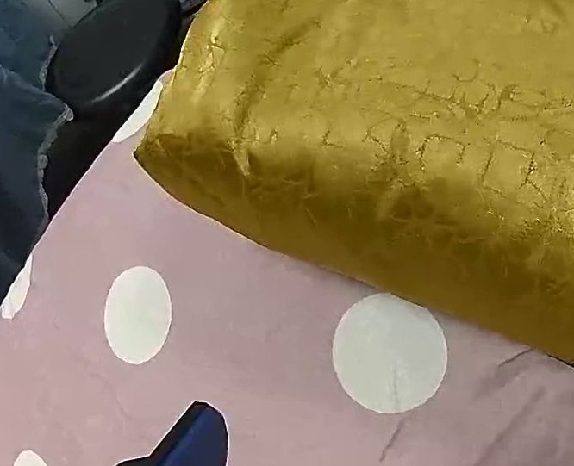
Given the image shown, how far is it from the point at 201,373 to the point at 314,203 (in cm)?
17.1

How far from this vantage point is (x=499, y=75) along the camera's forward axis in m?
0.19

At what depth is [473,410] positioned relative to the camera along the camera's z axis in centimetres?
25.8

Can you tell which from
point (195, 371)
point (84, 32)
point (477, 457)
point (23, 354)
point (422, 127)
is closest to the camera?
point (422, 127)

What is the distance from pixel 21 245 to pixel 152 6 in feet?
1.62

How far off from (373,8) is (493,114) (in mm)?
83

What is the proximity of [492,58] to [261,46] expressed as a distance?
0.10m

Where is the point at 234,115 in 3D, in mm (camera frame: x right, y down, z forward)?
(-24, -50, 225)

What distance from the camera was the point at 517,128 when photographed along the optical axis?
182 millimetres

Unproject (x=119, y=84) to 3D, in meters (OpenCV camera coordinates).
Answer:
(-0.310, -0.256, 0.886)

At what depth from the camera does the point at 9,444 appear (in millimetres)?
403

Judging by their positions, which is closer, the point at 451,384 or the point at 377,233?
the point at 377,233

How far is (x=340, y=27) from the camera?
22.9 cm

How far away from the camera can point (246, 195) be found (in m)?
0.23

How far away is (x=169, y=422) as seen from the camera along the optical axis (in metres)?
0.34

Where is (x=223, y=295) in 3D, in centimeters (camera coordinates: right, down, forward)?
(-4.3, 4.0, 34.6)

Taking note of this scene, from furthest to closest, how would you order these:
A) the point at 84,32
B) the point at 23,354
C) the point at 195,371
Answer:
the point at 84,32
the point at 23,354
the point at 195,371

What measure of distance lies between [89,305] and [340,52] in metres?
0.29

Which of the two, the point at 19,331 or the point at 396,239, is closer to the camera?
the point at 396,239

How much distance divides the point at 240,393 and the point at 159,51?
0.74 meters

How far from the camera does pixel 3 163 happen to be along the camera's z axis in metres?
0.79

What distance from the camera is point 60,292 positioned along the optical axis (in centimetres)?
42.2

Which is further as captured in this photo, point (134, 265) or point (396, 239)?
point (134, 265)
